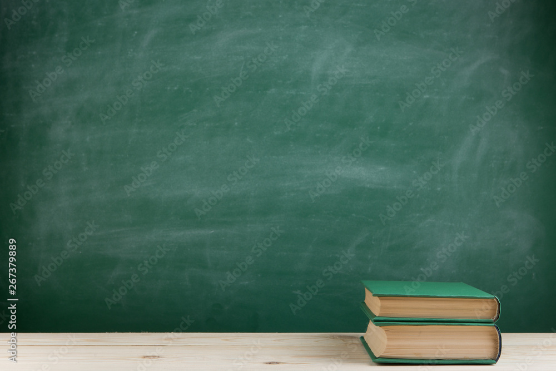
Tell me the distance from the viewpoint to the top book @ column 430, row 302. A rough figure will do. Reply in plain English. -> About 62 centimetres.
